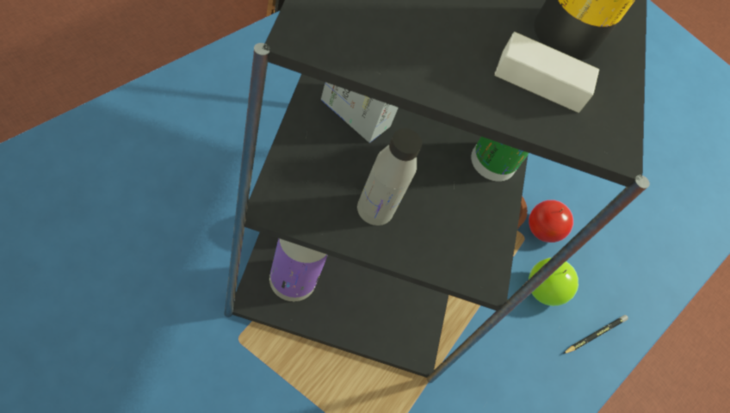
Q: Which is closer to the camera if you compare point 309,289 and the box near 547,72?
A: the box near 547,72
Q: Depth estimate for point 306,95, please.
A: around 0.827 metres
Q: Out of the pencil near 596,334 and the bottle near 390,177, which one is the farther away?
A: the pencil
Q: Estimate the distance from the camera to point 386,223.
A: around 0.760 metres
Q: The box near 547,72 is how far from the pencil near 596,334?
A: around 0.663 metres
Q: What's the range from the camera to point 318,291?
A: around 0.990 metres
